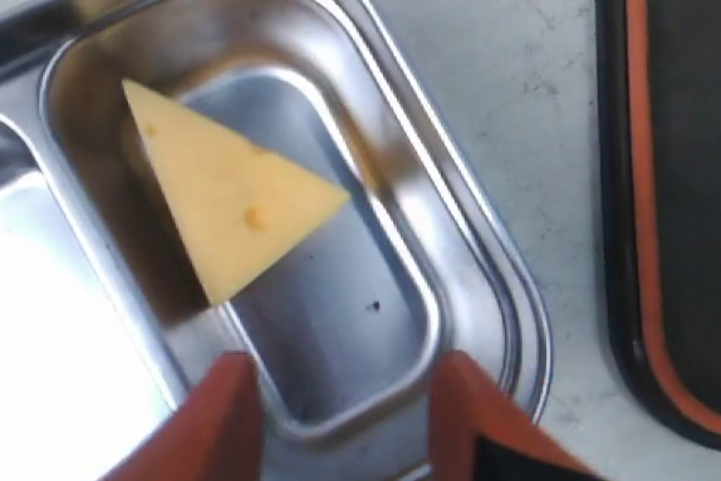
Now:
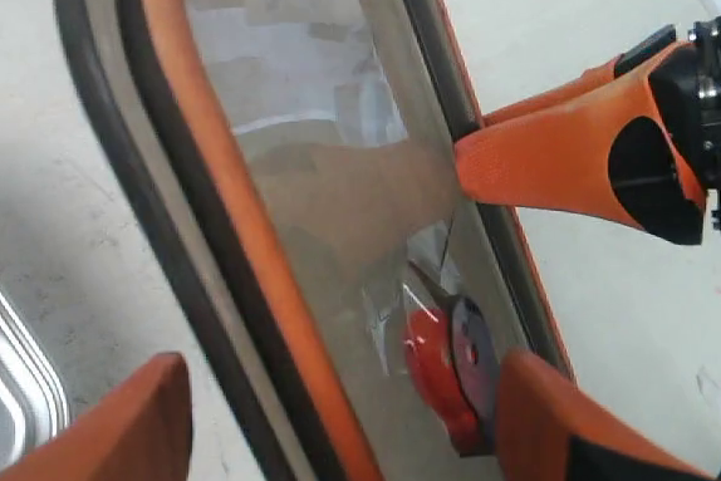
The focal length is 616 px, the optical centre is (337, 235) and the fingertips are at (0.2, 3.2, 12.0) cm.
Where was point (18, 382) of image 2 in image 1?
[430, 261]
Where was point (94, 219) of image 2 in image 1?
[529, 55]
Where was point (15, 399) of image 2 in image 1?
[425, 281]
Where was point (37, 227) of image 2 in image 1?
[455, 62]
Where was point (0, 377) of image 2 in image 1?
[409, 249]
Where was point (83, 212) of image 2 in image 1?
[514, 46]
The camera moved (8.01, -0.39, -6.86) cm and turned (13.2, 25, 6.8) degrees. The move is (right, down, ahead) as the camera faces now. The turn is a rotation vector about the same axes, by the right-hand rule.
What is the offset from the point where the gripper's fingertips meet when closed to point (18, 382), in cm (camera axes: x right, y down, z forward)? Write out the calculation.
Same point in image 1: (430, 261)
Lens distortion: small
Without the rotation = (430, 261) rotated by (-13.2, -25, -6.8) degrees = (165, 417)
Disparity in x = 165 − 18 = 147 px
Pixels from centre = 165 − 337 = -172 px
Depth = (focal length × move right − pixels from centre × move ahead) ÷ disparity = (616 × 8.01 − (-172) × (-6.86)) ÷ 147 = (4934.16 − 1179.92) ÷ 147 = 3754.24 ÷ 147 = 25.5 cm
Right of the camera ≈ -13.0 cm
Down from the camera ≈ 6.0 cm
Offset = (right, down, depth) − fingertips = (-13.0, 6.0, 25.5) − (0.2, 3.2, 12.0) = (-13.2, 2.8, 13.5) cm
Would the fingertips close on that exact spot? no
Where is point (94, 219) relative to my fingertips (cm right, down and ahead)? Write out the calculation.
Same point in image 1: (529, 55)
Lens distortion: small
Without the rotation = (529, 55) rotated by (-13.2, -25, -6.8) degrees = (238, 202)
Disparity in x = 238 − 94 = 144 px
Pixels from centre = 238 − 337 = -99 px
Depth = (focal length × move right − pixels from centre × move ahead) ÷ disparity = (616 × 8.01 − (-99) × (-6.86)) ÷ 144 = (4934.16 − 679.14) ÷ 144 = 4255.02 ÷ 144 = 29.5 cm
Right of the camera = (x − centre x) × depth ÷ focal length = (94 − 337) × 29.5 ÷ 616 = -11.6 cm
Down from the camera = (y − centre y) × depth ÷ focal length = (219 − 235) × 29.5 ÷ 616 = -0.8 cm
Offset = (right, down, depth) − fingertips = (-11.6, -0.8, 29.5) − (0.2, 3.2, 12.0) = (-11.8, -4.0, 17.5) cm
Would the fingertips close on that exact spot? no
